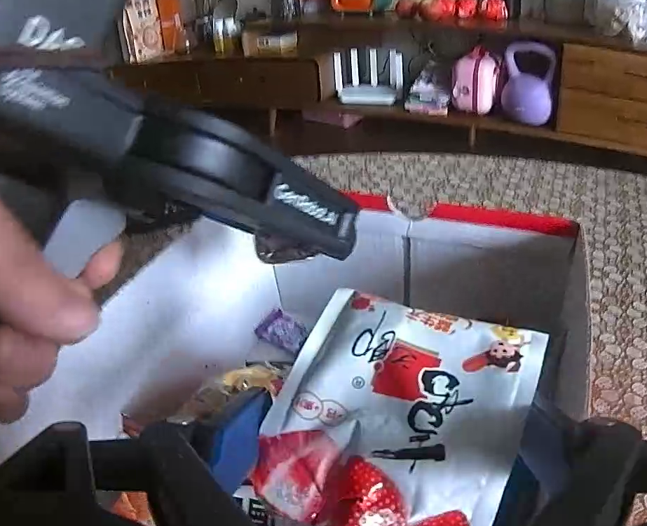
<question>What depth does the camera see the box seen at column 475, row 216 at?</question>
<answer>About 0.278 m.</answer>
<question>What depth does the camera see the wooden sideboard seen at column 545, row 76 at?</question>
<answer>About 1.414 m.</answer>
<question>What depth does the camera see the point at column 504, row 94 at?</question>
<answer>About 1.508 m.</answer>
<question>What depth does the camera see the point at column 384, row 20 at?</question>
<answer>About 1.582 m.</answer>
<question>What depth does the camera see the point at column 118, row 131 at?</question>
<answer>About 0.101 m.</answer>
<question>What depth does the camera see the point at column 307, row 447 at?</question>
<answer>About 0.116 m.</answer>
